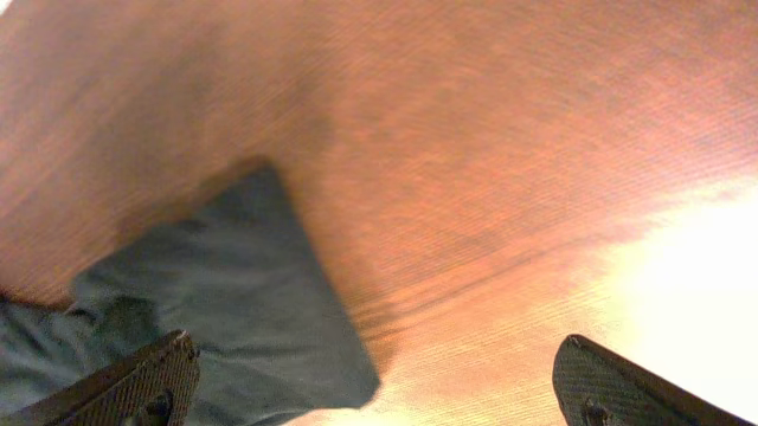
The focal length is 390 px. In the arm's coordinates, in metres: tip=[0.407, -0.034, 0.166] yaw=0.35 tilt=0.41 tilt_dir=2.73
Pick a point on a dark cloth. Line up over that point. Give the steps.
Dark cloth: at (219, 278)
Where the gripper would land: (455, 227)
Offset right in the picture: about -0.195 m
Offset up in the picture: about -0.058 m
Picture right, in the arm's axes = (cos(yaw), sin(yaw)) = (cos(0.35), sin(0.35)) = (0.939, 0.343)
Picture up, in the arm's axes = (-sin(yaw), cos(yaw)) = (-0.343, 0.939)
Move = offset right * picture right + offset up * picture up = -0.195 * (0.939, 0.343) + (-0.058) * (-0.343, 0.939) = (-0.163, -0.121) m
Target = tip + move = (0.407, -0.034) + (-0.163, -0.121) = (0.244, -0.155) m
Distance to move = sqrt((-0.163)^2 + (-0.121)^2) = 0.203 m
Lined up to begin with (within 0.02 m)? 0.203 >= 0.02, so no
